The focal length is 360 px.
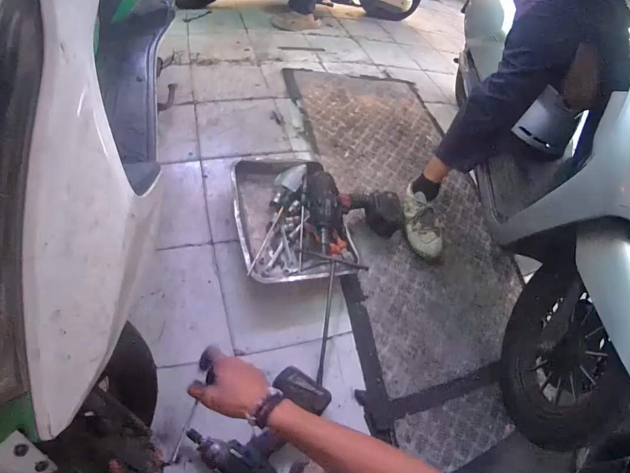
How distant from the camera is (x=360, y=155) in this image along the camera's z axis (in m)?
1.199

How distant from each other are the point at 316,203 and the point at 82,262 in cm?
76.0

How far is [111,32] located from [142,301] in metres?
0.629

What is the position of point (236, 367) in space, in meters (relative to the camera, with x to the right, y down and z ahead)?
(-0.116, 0.198, 0.504)

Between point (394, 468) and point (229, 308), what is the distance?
535 millimetres

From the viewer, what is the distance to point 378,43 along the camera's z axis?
5.987ft

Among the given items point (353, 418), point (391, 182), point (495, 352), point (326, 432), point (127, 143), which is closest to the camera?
point (326, 432)

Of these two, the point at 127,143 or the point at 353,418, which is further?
the point at 353,418

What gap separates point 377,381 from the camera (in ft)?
2.539

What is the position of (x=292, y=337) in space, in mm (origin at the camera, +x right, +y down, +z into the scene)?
(-51, 232, 801)

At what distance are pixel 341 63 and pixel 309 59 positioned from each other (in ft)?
0.517

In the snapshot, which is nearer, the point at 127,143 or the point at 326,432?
the point at 326,432

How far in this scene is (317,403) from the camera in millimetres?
679

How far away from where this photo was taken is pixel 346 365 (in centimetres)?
78.8

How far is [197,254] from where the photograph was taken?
86.6 cm

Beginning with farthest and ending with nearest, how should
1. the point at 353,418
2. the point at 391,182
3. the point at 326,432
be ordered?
the point at 391,182
the point at 353,418
the point at 326,432

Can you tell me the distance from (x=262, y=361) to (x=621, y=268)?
2.521 feet

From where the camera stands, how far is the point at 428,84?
164.6cm

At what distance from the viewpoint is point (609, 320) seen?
48.4cm

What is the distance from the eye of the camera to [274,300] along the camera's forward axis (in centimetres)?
83.2

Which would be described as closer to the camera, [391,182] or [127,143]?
[127,143]

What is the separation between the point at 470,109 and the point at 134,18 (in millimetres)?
890

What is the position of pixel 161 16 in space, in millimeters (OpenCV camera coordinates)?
(-368, -532, 686)
